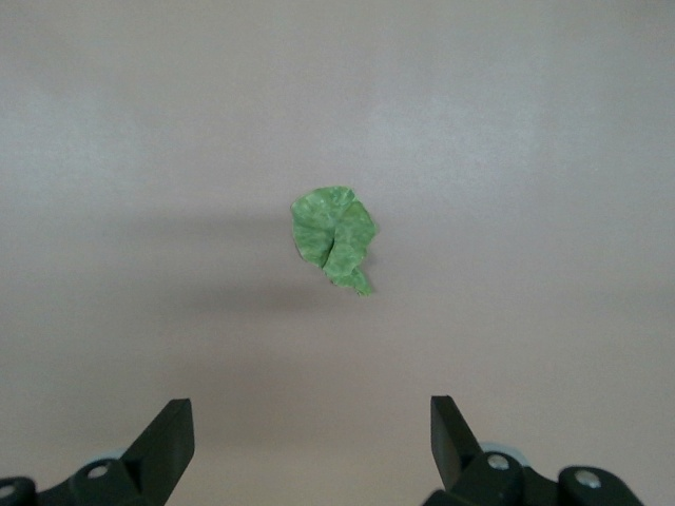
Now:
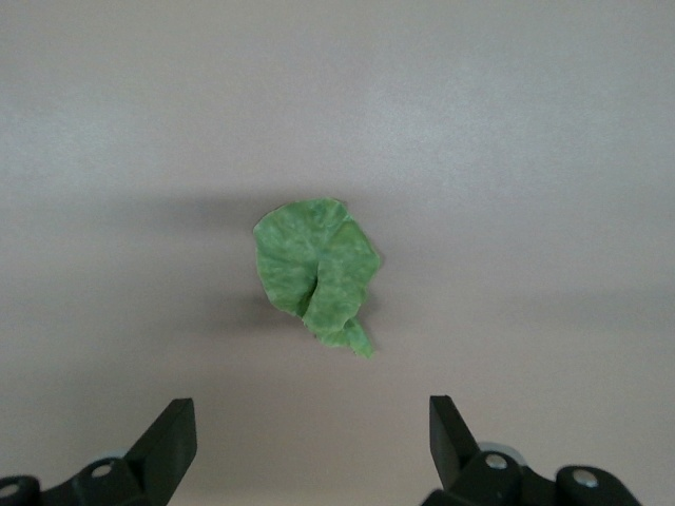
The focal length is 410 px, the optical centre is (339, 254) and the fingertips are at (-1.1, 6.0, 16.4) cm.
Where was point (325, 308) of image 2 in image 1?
[339, 259]
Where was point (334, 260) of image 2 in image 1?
[346, 227]
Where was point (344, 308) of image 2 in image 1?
[352, 259]
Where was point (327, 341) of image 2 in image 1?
[339, 283]
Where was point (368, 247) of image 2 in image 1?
[369, 219]
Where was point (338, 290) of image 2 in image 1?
[348, 247]
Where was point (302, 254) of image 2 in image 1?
[324, 223]
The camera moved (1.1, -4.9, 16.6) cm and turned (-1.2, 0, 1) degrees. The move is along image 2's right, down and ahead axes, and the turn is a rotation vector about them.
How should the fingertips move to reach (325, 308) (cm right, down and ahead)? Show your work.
In image 1: (339, 259)
Lens distortion: small
Corrected for the turn = (339, 259) rotated by (1.2, 0, -1) degrees = (339, 250)
Shift in y = 250 - 308 = -58 px
Pixels from centre = 250 - 254 = -4 px
Depth = (focal length × move down - pixels from centre × move ahead) / shift = (410 × (-4.9) - (-4) × 16.6) / (-58) = (-2009 - (-66.4)) / (-58) = -1942.6 / (-58) = 33.5 cm
Right of the camera = (x - centre x) × depth / focal length = (325 - 339) × 33.5 / 410 = -1.1 cm
Down from the camera = (y - centre y) × depth / focal length = (308 - 254) × 33.5 / 410 = 4.4 cm
From the fingertips = (right, down, depth) - fingertips = (-1.1, 4.4, 33.5) - (-1.1, 6.0, 16.4) = (0.0, -1.6, 17.1) cm
Between the fingers? no
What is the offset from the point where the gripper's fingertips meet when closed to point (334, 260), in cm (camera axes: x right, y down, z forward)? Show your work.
In image 1: (346, 227)
Lens distortion: small
Corrected for the turn = (346, 227) rotated by (1.2, 0, -1) degrees = (345, 218)
Shift in y = 218 - 260 = -42 px
Pixels from centre = 218 - 254 = -36 px
Depth = (focal length × move down - pixels from centre × move ahead) / shift = (410 × (-4.9) - (-36) × 16.6) / (-42) = (-2009 - (-597.6)) / (-42) = -1411.4 / (-42) = 33.6 cm
Right of the camera = (x - centre x) × depth / focal length = (334 - 339) × 33.6 / 410 = -0.4 cm
Down from the camera = (y - centre y) × depth / focal length = (260 - 254) × 33.6 / 410 = 0.5 cm
From the fingertips = (right, down, depth) - fingertips = (-0.4, 0.5, 33.6) - (-1.1, 6.0, 16.4) = (0.7, -5.5, 17.2) cm
Between the fingers? no
